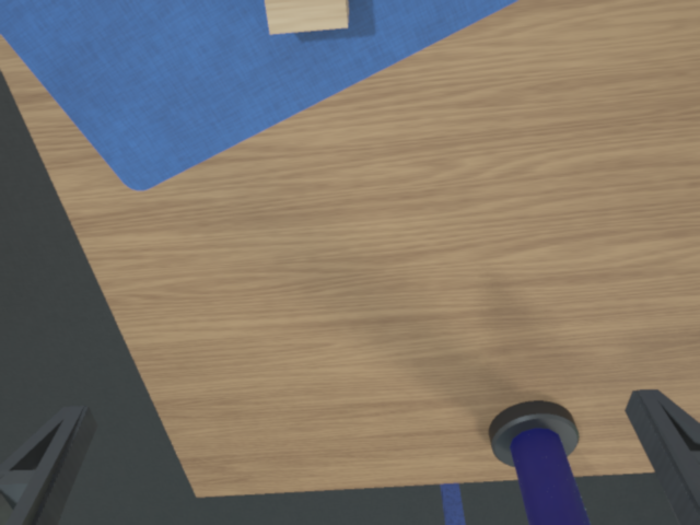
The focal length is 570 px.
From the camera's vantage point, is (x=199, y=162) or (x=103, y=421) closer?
(x=199, y=162)

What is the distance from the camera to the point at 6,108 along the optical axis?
1.224m

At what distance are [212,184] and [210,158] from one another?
0.073 ft

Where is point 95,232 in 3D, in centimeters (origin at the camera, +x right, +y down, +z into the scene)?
(-21.1, -2.5, 47.3)

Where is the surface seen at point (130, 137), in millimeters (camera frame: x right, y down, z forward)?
(-163, -93, 424)

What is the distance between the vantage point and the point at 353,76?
39.6cm

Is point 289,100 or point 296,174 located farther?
point 296,174

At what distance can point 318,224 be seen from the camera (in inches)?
18.34

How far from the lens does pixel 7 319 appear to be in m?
1.570

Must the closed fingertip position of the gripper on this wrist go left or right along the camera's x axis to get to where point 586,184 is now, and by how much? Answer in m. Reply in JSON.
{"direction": "right", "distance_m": 0.182}

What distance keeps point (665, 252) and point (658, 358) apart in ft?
0.416

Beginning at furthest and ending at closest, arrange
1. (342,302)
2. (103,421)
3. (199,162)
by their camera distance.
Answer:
(103,421), (342,302), (199,162)

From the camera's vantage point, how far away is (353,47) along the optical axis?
0.385 metres

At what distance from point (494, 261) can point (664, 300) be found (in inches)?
6.35

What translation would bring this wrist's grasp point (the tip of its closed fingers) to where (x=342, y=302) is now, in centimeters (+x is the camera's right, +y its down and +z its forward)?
(-0.8, 0.6, 39.6)

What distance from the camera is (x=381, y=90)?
40.2cm

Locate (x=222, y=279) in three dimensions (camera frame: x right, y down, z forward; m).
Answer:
(-0.112, 0.015, 0.499)

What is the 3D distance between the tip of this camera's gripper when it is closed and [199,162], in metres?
0.355

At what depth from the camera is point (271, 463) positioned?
648 millimetres

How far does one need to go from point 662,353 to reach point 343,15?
435 mm

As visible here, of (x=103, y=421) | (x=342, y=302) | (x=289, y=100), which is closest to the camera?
(x=289, y=100)

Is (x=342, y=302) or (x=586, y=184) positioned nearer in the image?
(x=586, y=184)

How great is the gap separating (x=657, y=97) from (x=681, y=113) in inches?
0.92

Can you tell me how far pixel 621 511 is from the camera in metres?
2.059

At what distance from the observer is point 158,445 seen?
1877mm

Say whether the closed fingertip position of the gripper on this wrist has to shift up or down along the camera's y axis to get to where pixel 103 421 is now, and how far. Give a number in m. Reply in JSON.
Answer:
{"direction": "down", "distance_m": 0.476}

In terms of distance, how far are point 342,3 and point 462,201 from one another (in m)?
0.186
